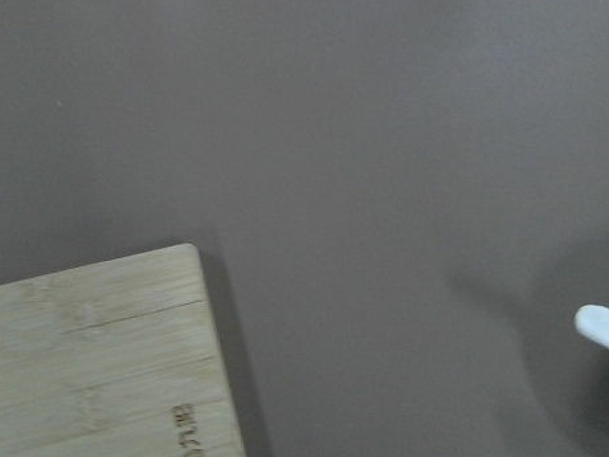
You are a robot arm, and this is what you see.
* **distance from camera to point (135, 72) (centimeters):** 38.3
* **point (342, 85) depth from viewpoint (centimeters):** 38.1
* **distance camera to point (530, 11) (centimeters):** 39.1
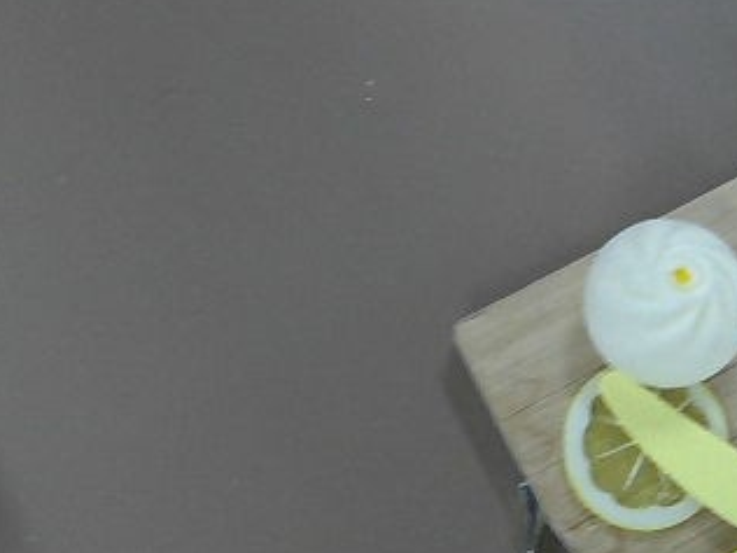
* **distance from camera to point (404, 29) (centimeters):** 45.4
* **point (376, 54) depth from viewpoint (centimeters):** 45.2
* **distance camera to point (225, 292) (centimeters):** 42.6
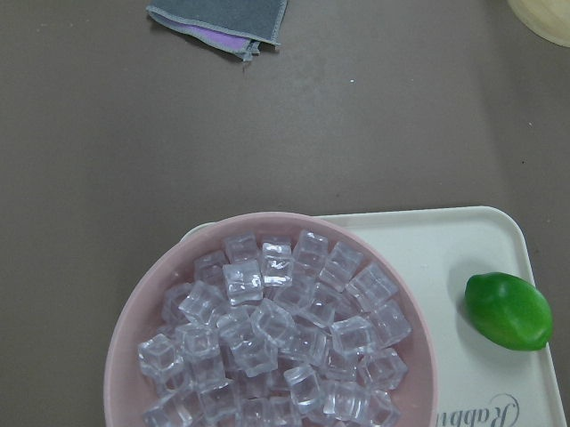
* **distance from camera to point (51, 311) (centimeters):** 34.5
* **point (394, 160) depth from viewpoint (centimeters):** 39.4
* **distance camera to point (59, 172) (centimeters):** 37.7
